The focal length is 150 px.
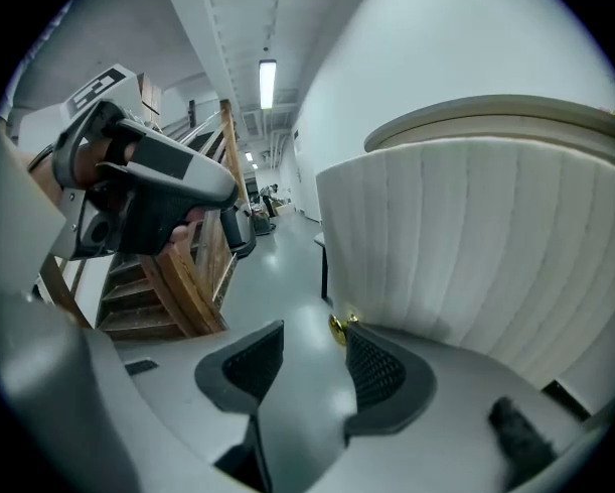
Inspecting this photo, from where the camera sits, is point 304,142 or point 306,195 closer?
point 304,142

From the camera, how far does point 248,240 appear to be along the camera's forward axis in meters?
1.932

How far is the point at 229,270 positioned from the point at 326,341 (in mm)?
1156

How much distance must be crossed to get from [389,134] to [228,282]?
1.504 metres

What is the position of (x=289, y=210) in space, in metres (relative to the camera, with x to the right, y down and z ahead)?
(-0.586, -1.166, 4.801)

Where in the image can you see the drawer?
[472, 253]

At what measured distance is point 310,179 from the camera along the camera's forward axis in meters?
2.592

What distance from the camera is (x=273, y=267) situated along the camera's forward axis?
1.505m

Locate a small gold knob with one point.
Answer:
[338, 329]

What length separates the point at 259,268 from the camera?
152.4 centimetres

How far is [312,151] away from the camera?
2151 millimetres

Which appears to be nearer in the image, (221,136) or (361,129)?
(361,129)

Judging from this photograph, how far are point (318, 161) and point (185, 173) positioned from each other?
2303 millimetres

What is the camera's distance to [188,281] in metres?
0.535

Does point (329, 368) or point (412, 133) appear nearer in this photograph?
point (412, 133)

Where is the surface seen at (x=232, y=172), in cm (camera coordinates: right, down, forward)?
(-117.8, -113.5, 210.6)

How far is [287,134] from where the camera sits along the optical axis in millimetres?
3465

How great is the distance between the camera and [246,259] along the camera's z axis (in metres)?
1.769

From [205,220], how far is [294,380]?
4.185 feet
